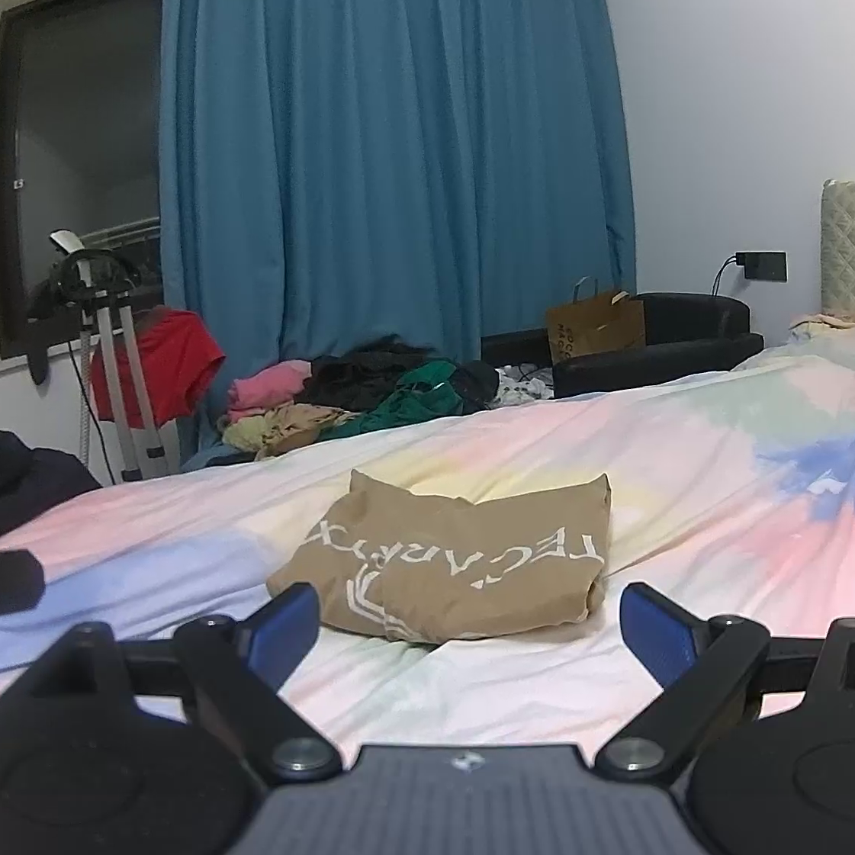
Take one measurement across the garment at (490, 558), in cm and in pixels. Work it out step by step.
Actual span ≈ 24.0 cm
Edges: (292, 555), (604, 560)
Apparent span = √((604 − 292)² + (560 − 555)²) = 312 px
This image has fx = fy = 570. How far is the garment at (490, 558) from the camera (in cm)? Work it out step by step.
Depth = focal length × actual span / apparent span = 570 × 24.0 / 312 = 43.8 cm
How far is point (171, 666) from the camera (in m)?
0.077
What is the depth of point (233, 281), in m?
1.523
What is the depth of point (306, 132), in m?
1.508
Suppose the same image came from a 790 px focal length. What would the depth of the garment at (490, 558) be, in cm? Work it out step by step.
Depth = focal length × actual span / apparent span = 790 × 24.0 / 312 = 60.8 cm
